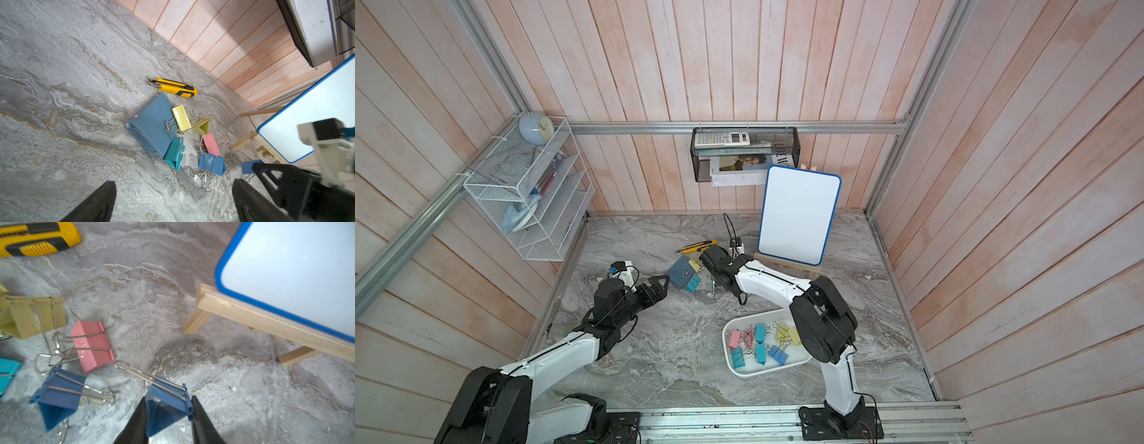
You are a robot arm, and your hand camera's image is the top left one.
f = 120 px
| the wallet near (151, 122) z-depth (centimetres) | 21.1 |
| fingertips to the loose clips near (181, 120) along approach axis (centimetres) | 15.8 |
| left or right the loose clips near (181, 120) | right |
